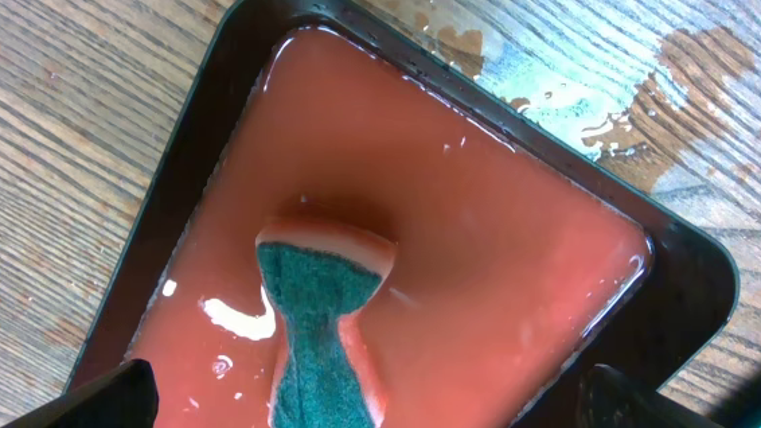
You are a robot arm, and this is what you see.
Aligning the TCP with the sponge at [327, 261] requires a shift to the left.
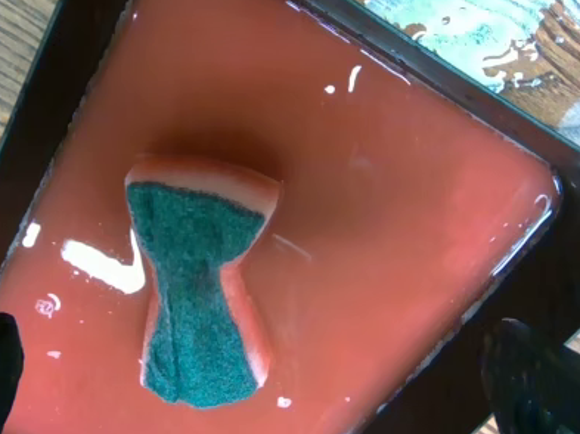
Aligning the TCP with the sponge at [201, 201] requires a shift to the left.
